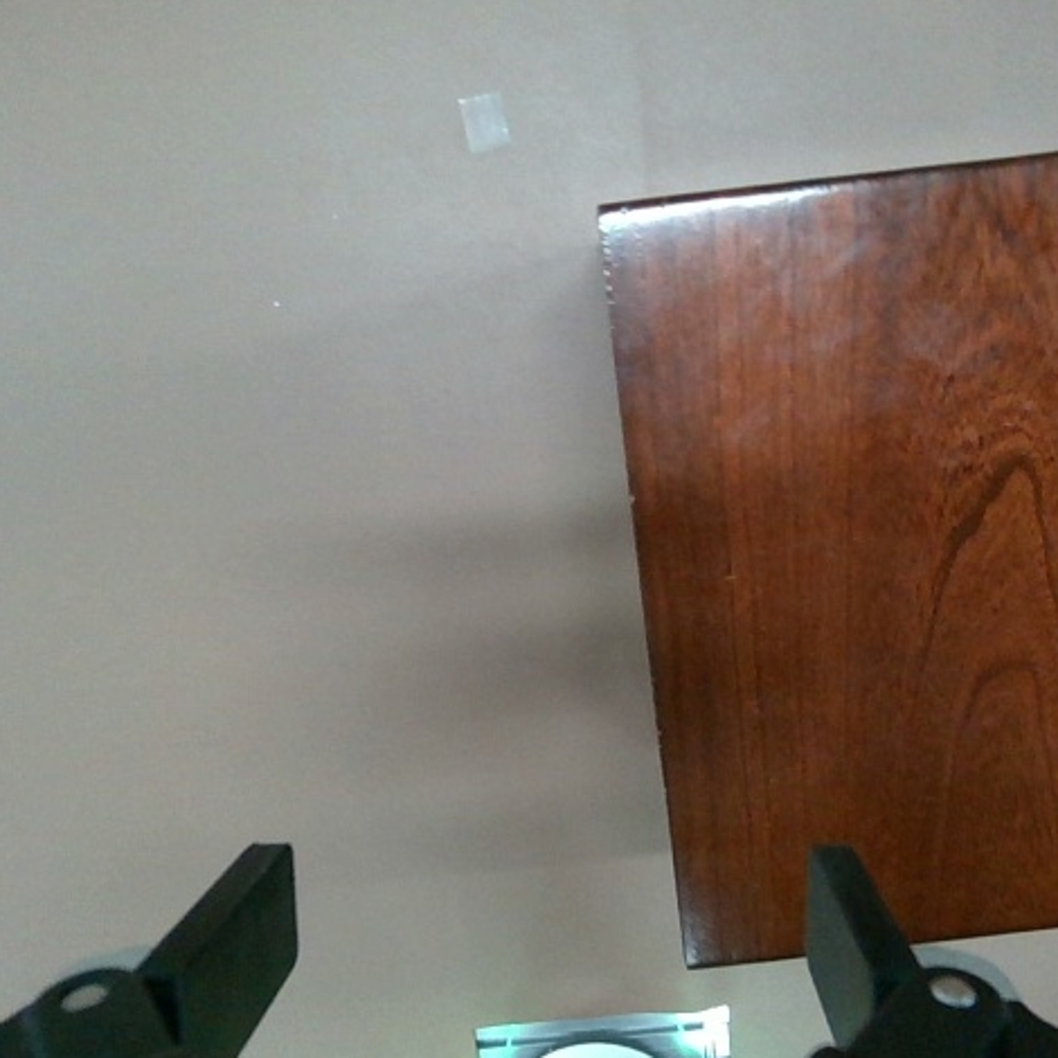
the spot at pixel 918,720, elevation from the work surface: 20.7 cm
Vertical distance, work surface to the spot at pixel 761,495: 20.8 cm
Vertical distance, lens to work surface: 55.2 cm
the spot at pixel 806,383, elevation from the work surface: 20.7 cm
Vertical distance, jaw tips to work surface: 40.8 cm
